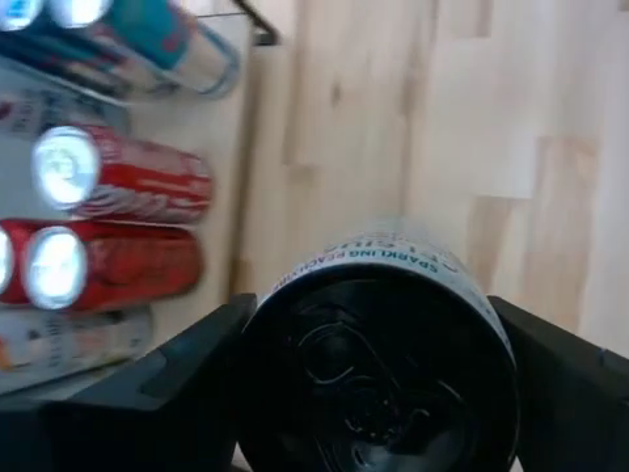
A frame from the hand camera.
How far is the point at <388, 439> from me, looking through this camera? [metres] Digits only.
0.078
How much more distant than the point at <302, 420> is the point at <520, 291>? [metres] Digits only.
0.243
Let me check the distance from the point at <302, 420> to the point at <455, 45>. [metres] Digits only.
0.352
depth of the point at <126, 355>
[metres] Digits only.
0.385
